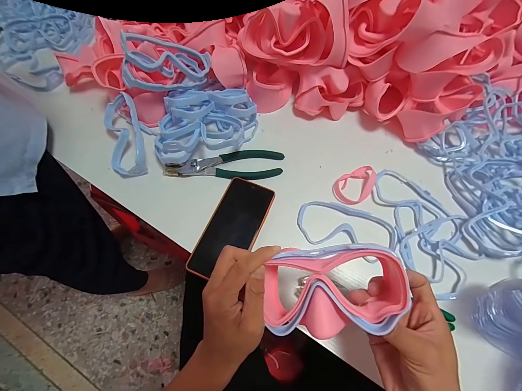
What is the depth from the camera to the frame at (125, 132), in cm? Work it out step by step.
Edge pixels: (120, 93), (134, 176)
True size across the line of sight ≈ 14.6 cm
Size in pixels = √((134 - 120)² + (176 - 93)²) = 84 px
Focal length ≈ 240 px
Distance = focal length × true size / size in pixels = 240 × 14.6 / 84 = 41.7 cm
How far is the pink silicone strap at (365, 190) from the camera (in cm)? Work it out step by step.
Edge pixels: (333, 194), (376, 174)
True size across the line of sight ≈ 7.8 cm
Size in pixels = √((376 - 333)² + (194 - 174)²) = 47 px
Distance = focal length × true size / size in pixels = 240 × 7.8 / 47 = 39.8 cm
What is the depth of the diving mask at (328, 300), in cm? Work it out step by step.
Edge pixels: (263, 296), (409, 287)
True size across the line of sight ≈ 13.5 cm
Size in pixels = √((409 - 263)² + (296 - 287)²) = 146 px
Distance = focal length × true size / size in pixels = 240 × 13.5 / 146 = 22.2 cm
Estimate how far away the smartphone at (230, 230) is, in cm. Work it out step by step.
Edge pixels: (257, 184), (205, 278)
True size across the line of sight ≈ 16.5 cm
Size in pixels = √((257 - 205)² + (278 - 184)²) = 107 px
Distance = focal length × true size / size in pixels = 240 × 16.5 / 107 = 37.0 cm
